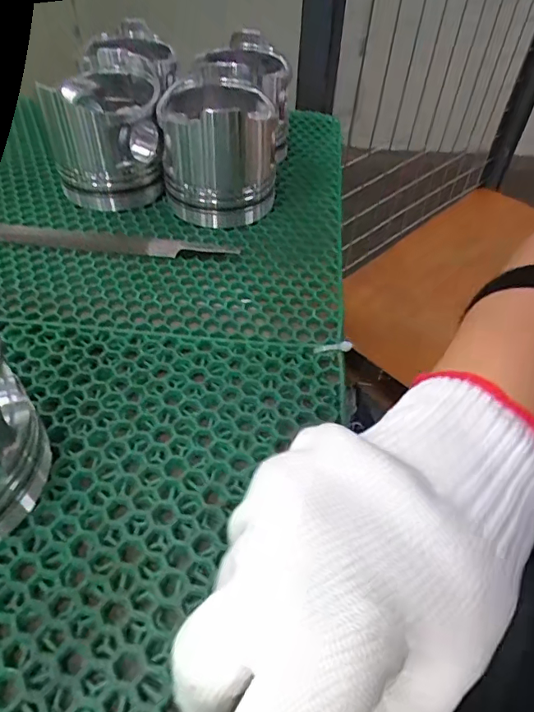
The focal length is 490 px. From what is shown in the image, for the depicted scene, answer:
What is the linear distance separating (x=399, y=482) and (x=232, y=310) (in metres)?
0.203

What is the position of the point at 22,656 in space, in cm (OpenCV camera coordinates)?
(-9.3, 11.5, 18.7)

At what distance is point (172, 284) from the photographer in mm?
339

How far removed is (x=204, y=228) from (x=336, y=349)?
16.3cm

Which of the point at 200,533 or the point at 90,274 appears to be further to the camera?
the point at 90,274

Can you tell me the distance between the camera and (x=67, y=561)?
208 mm

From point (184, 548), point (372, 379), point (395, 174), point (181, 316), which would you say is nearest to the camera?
point (184, 548)

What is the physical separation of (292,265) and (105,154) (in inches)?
6.59

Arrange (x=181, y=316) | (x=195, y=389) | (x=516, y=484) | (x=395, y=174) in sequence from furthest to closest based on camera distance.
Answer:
(x=395, y=174)
(x=181, y=316)
(x=195, y=389)
(x=516, y=484)

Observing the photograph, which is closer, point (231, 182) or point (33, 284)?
point (33, 284)

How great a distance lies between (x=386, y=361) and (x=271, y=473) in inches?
31.29

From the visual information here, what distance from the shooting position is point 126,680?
18.6 cm

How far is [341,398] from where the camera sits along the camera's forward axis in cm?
27.8

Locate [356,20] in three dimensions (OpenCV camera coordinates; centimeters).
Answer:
(9.9, -37.4, 54.7)

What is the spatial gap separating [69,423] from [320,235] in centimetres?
23.9

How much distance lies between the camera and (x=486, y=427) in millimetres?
162

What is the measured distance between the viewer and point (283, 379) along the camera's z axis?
0.282 metres

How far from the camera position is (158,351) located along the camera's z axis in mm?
291

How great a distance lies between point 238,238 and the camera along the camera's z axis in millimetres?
382

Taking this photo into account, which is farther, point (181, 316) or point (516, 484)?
point (181, 316)

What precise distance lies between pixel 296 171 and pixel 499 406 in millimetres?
355

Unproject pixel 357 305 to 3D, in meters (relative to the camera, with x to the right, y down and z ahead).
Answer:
(0.168, -0.093, 0.906)

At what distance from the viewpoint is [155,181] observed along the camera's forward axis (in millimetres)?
404
